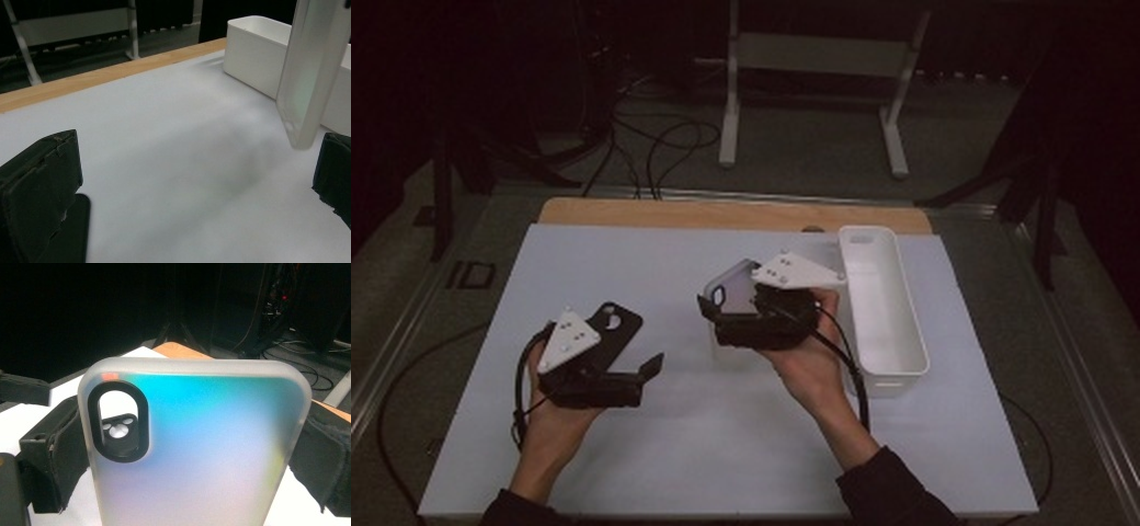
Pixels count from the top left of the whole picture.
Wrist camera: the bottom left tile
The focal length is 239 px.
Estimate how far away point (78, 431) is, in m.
0.079
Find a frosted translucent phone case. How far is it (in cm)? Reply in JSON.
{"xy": [192, 427], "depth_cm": 7.2}
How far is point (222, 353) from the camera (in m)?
1.753
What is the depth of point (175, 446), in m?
0.075
